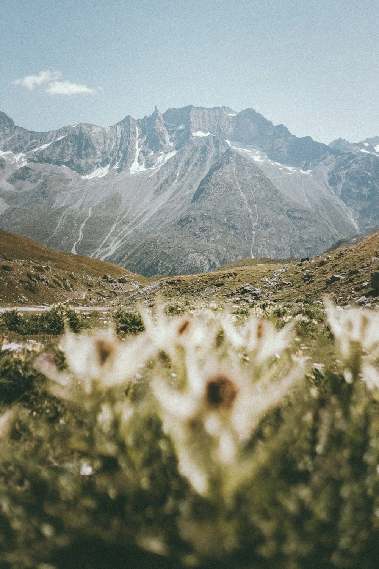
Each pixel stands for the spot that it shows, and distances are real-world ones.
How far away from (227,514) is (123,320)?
782 cm

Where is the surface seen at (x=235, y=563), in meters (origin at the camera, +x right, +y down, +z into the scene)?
(0.31, 1.89, 1.78)

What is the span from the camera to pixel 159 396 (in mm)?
3018

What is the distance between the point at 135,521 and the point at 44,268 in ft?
167

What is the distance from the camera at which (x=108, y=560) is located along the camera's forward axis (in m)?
1.99

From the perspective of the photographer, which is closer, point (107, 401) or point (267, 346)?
point (107, 401)

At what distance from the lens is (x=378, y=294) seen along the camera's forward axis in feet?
55.1

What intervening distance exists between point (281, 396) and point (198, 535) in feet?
7.74

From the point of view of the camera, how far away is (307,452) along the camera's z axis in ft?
8.48

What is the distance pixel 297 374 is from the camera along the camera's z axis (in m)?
4.65

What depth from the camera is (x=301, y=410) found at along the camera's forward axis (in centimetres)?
328

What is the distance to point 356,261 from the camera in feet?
91.5

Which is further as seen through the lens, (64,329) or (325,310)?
(325,310)

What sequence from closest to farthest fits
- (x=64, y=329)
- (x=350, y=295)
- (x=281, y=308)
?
(x=64, y=329), (x=281, y=308), (x=350, y=295)

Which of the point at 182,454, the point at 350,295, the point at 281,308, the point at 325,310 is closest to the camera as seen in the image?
the point at 182,454

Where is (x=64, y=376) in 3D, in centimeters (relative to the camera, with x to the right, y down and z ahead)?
(-217, 161, 457)

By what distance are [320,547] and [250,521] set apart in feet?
1.85

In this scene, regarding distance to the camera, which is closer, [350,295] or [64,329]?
[64,329]

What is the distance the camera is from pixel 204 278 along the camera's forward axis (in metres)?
46.5

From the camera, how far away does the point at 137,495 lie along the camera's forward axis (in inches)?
85.6

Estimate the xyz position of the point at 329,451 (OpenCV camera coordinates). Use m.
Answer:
(1.38, 1.64, 2.58)

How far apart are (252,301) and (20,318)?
1958 cm

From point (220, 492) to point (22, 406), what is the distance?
3.41 m
